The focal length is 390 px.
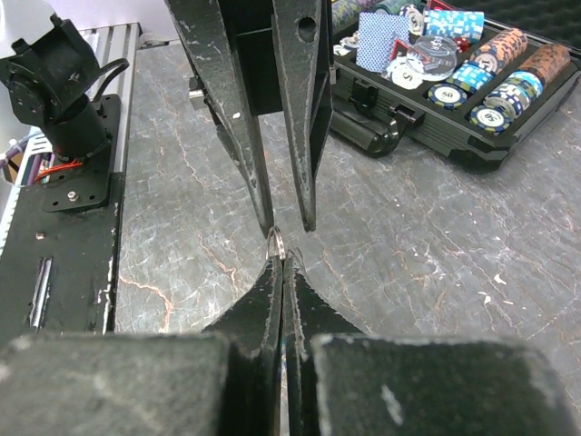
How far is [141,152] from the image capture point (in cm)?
48.0

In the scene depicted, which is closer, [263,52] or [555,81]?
[263,52]

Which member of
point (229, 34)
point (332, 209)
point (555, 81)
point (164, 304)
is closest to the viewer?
point (229, 34)

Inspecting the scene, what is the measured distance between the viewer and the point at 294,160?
0.16m

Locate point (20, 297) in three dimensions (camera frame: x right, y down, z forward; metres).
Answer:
(-0.254, 0.075, 0.364)

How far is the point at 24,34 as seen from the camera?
34.0 cm

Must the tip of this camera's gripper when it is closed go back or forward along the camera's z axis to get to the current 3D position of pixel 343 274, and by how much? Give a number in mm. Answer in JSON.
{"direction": "forward", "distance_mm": 218}

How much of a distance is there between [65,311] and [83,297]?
0.02m

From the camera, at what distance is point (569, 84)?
1.473 ft

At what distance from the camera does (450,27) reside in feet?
1.60

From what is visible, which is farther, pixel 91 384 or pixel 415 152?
pixel 415 152

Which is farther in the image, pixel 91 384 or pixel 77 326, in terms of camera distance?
pixel 77 326

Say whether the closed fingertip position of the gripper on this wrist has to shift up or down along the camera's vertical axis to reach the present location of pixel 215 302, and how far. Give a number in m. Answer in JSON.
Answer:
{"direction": "down", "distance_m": 0.060}

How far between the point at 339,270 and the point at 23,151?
0.42 m

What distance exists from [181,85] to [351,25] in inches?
9.89

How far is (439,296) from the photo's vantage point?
35.0 cm

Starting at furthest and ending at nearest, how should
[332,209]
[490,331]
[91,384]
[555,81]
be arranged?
[555,81] → [332,209] → [490,331] → [91,384]

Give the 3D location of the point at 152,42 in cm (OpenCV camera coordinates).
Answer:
(-22.6, -28.9, 64.2)

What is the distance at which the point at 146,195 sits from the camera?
437 mm

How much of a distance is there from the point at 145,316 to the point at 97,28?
56.0cm

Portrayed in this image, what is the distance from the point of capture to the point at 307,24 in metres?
0.15

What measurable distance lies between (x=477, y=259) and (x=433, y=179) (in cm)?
10.3

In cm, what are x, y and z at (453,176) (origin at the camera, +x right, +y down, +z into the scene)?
(17.9, -4.5, 43.2)

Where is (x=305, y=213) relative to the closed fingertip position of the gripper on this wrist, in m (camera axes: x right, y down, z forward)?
(0.009, -0.019, 0.018)

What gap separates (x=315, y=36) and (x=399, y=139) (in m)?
0.30

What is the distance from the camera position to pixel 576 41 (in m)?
0.47

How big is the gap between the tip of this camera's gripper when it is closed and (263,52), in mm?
102
